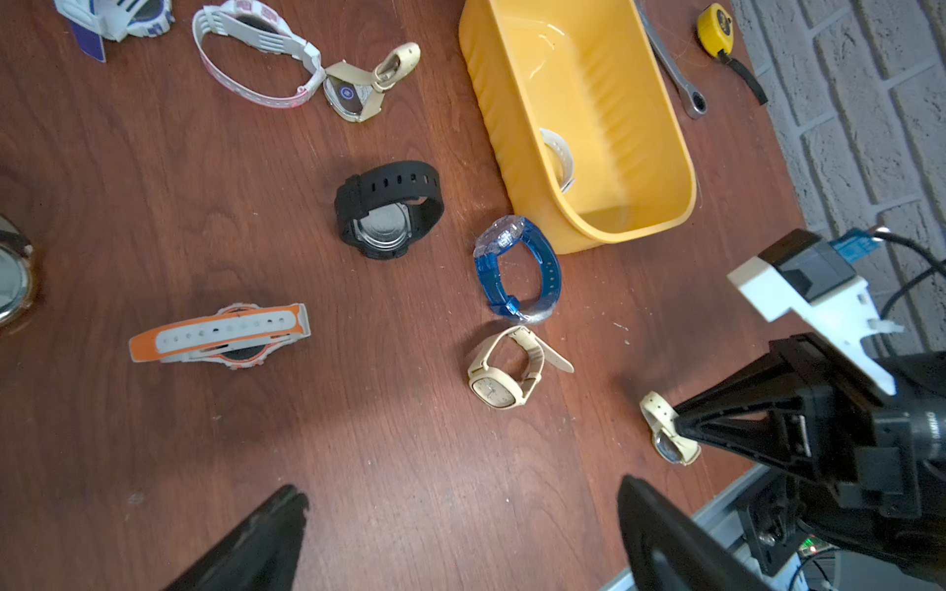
- end effector to the storage box at pixel (686, 168) axial: 0.249 m
- fingers-to-storage box at pixel (686, 168) vertical offset, tool frame: 0.054 m up
- fingertips to the beige square-faced watch at pixel (504, 376) along approach axis: 0.111 m
- sideways alignment to the beige square-faced watch at pixel (504, 376): 0.025 m right
- the held watch at pixel (666, 430) distance along gripper axis: 0.137 m
- TCP lateral offset to the held watch at pixel (666, 430): 0.165 m right
